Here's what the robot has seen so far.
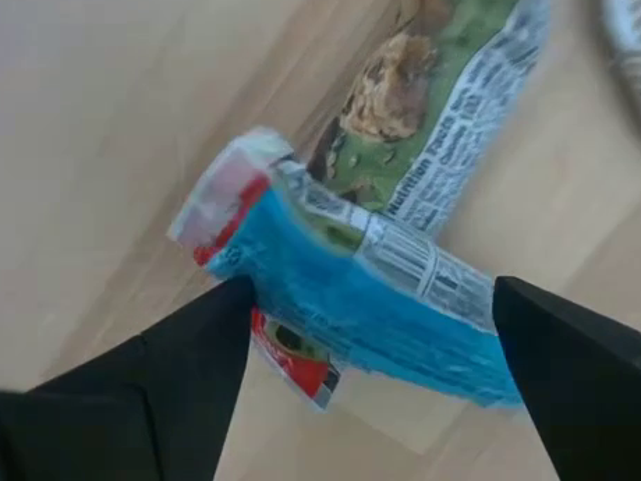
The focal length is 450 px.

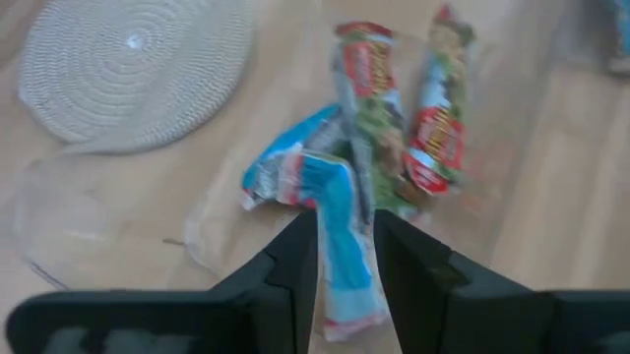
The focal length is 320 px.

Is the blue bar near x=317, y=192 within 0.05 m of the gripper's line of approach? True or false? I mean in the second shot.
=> True
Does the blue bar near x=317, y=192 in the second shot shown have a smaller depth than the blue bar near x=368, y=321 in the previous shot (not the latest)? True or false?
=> False
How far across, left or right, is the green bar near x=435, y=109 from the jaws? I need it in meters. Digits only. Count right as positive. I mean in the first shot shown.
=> 0.017
